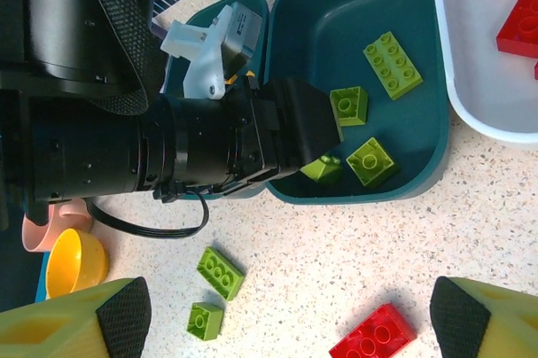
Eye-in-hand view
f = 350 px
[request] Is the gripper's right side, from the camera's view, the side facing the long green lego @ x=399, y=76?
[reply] yes
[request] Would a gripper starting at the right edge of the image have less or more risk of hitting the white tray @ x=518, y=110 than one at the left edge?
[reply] more
